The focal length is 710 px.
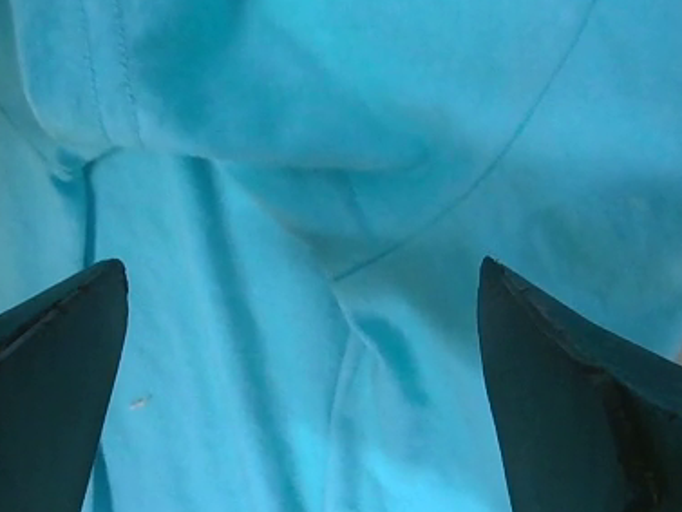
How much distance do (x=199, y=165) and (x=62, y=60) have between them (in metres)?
0.04

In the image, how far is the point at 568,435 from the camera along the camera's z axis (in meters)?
0.10

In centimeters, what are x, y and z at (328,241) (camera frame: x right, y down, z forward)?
(-0.3, -0.4, 17.9)

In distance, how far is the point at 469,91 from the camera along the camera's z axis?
0.511ft

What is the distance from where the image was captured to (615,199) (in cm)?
15.6

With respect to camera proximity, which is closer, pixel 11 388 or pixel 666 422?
pixel 666 422

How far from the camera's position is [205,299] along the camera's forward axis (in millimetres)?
197

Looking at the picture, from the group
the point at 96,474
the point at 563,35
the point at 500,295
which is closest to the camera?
the point at 500,295

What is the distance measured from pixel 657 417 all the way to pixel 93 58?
0.442 feet

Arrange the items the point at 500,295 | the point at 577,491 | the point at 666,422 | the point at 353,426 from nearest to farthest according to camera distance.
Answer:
the point at 666,422, the point at 577,491, the point at 500,295, the point at 353,426

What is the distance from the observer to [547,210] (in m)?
0.16

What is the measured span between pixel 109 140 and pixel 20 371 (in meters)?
0.08

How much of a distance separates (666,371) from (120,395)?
170mm

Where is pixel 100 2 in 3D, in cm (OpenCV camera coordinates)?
(-5.3, -5.6, 15.1)

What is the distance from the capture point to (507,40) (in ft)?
0.50

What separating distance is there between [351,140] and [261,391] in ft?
0.26

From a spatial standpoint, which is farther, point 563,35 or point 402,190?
point 402,190

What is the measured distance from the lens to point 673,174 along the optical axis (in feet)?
0.50

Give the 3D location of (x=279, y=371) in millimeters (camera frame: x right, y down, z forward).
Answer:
(-17, 31, 199)

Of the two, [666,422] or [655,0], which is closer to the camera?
[666,422]

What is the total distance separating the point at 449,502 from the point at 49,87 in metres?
0.15

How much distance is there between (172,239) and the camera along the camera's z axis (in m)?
0.19

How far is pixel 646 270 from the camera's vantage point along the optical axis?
161 millimetres
